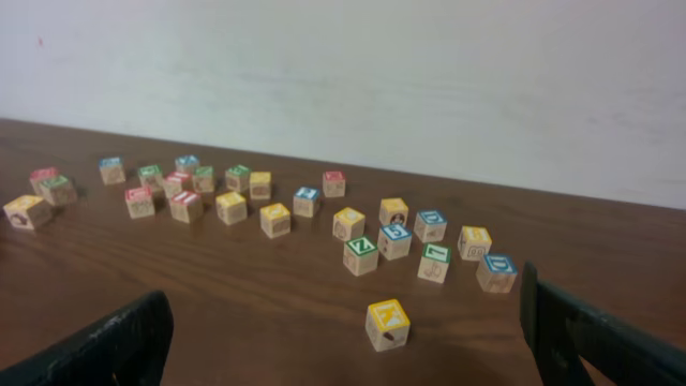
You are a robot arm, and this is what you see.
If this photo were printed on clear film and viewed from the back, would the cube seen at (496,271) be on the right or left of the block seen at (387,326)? Left.
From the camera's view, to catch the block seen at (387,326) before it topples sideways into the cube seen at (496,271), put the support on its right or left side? Right.
